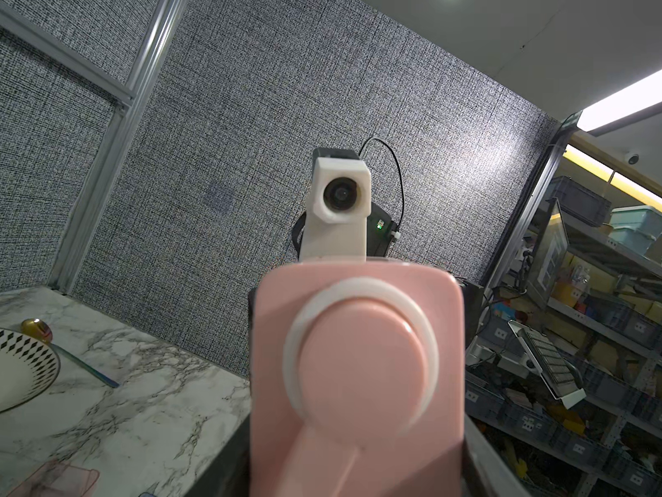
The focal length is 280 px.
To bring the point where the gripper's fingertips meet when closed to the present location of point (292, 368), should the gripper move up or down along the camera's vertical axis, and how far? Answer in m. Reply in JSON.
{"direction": "up", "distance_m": 0.024}

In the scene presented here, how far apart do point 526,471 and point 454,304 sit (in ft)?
0.124

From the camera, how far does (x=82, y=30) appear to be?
22.48 inches

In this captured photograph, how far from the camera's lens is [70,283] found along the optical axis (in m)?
0.716

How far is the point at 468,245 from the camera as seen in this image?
71.2 cm

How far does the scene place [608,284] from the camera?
1.885m

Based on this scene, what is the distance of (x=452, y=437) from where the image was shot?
70 millimetres

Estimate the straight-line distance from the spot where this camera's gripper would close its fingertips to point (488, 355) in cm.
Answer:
76.7

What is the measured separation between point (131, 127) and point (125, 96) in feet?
0.205

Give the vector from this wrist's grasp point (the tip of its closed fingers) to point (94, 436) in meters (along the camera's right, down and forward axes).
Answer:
(-0.341, 0.197, 0.320)

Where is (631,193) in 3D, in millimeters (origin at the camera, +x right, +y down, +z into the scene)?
(2251, -387, 1915)

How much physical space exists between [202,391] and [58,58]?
2.044 feet

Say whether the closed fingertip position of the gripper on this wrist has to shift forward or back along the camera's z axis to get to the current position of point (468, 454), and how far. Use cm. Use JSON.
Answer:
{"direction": "back", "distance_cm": 2.3}

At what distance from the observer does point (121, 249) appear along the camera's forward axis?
0.741 meters

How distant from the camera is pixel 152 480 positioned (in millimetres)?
389

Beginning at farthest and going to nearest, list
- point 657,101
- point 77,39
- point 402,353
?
point 77,39
point 657,101
point 402,353

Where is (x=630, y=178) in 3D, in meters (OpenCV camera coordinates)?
(2.190, -0.480, 1.874)

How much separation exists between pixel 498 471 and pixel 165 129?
33.87 inches

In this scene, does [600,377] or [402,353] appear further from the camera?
[600,377]

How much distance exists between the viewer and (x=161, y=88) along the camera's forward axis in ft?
2.356

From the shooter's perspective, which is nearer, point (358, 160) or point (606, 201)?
point (358, 160)

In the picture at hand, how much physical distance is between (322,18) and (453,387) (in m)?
0.837

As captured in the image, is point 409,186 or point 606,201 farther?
point 606,201

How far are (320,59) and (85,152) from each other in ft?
1.890

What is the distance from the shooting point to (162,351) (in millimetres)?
640

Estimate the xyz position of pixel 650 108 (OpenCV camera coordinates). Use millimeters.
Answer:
(557, -230, 446)

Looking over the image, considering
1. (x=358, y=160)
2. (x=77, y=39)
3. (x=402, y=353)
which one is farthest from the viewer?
(x=77, y=39)
